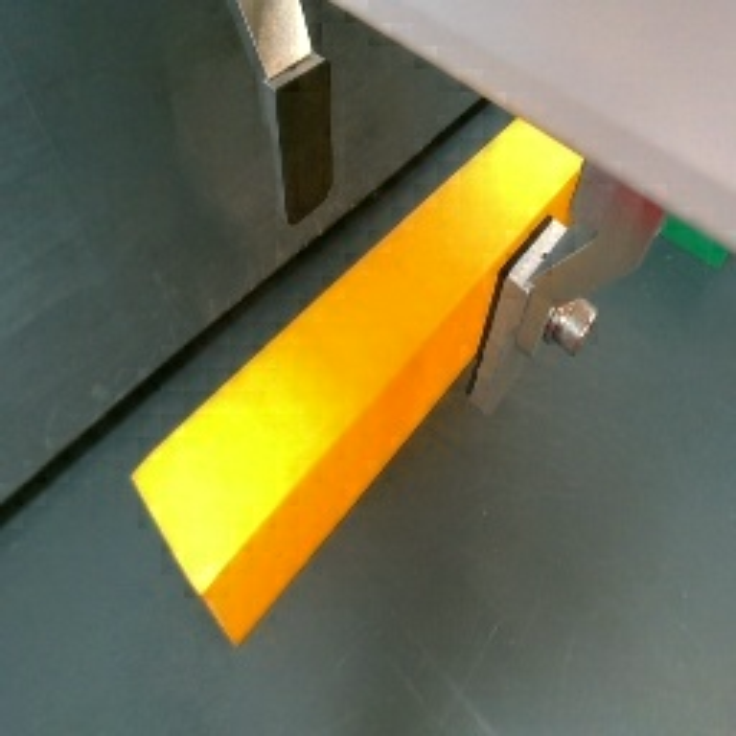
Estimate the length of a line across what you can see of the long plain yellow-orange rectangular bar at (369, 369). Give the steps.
Actual span ≈ 5.4 cm
Endpoints: (302, 314), (424, 414)
Span in pixels = √((424 - 302)² + (414 - 314)²) = 158 px
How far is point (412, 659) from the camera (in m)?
0.134
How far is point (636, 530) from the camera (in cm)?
15.0
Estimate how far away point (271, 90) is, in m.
0.127
